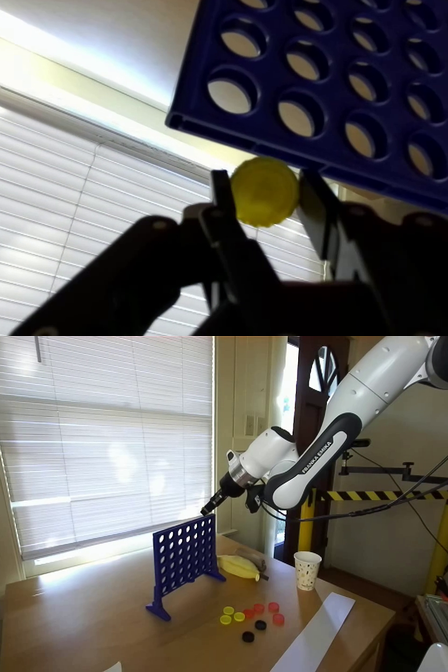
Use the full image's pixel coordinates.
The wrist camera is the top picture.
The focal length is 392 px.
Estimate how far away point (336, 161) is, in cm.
17.5
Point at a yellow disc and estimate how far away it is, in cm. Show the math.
Pixel: (264, 196)
Edges: (259, 156), (271, 226)
Apparent size = sqrt((271 - 259)**2 + (226 - 156)**2) = 71 px
Actual size ~ 2.8 cm
Distance from the camera = focal length * actual size / apparent size = 392 * 2.8 / 71 = 15.5 cm
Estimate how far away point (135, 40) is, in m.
0.53
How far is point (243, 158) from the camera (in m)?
0.78
